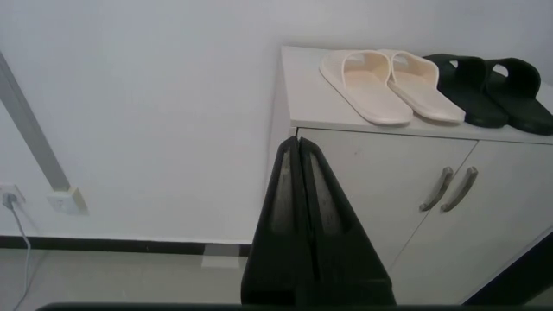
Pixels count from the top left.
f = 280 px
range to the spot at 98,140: 59.5 centimetres.
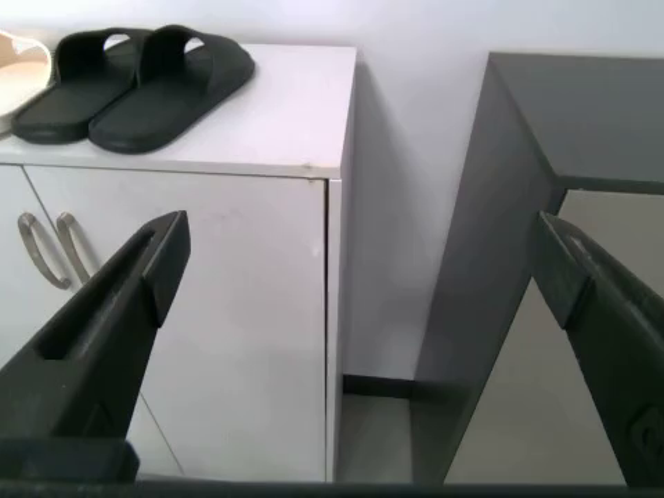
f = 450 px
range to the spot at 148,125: 39.6 centimetres.
